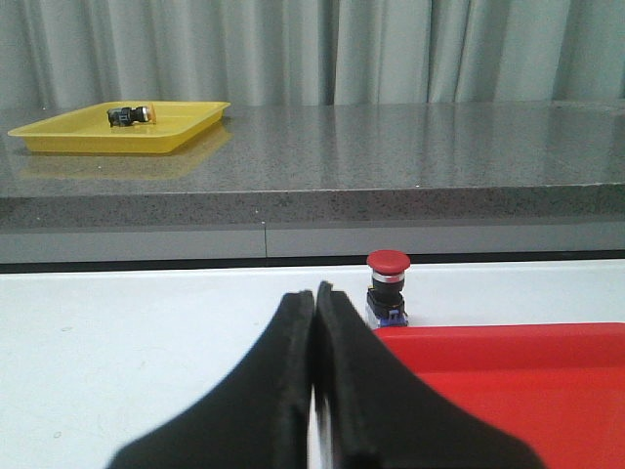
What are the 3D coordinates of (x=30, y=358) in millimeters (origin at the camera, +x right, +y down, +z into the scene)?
(-250, 128, 427)

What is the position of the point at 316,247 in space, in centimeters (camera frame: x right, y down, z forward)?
(0.4, 4.2, 57.6)

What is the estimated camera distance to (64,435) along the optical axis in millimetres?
345

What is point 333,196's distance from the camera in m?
0.539

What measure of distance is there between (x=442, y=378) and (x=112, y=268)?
1.334ft

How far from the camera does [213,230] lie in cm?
56.2

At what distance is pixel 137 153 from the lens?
0.705 m

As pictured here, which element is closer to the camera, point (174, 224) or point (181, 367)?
point (181, 367)

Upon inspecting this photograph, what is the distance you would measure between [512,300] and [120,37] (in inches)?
38.14

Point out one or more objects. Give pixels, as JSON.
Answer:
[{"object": "yellow tray", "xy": [117, 127]}]

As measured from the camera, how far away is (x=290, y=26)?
1.058 metres

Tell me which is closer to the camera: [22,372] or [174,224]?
[22,372]

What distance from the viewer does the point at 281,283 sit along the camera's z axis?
1.759ft

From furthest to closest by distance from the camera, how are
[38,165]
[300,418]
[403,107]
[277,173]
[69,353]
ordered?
[403,107] > [38,165] > [277,173] > [69,353] > [300,418]

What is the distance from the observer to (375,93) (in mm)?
1118

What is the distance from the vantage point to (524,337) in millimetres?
392

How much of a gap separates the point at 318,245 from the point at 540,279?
0.250 metres

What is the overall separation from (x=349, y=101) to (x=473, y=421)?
1084mm
